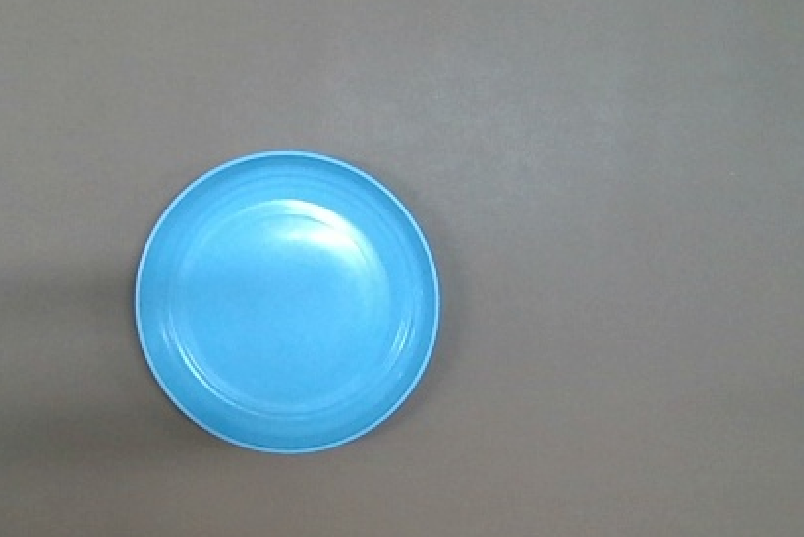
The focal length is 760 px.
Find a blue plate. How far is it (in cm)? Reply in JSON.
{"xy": [287, 282], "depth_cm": 51.0}
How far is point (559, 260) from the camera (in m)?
0.514
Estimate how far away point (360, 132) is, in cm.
49.8
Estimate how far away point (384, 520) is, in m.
0.545
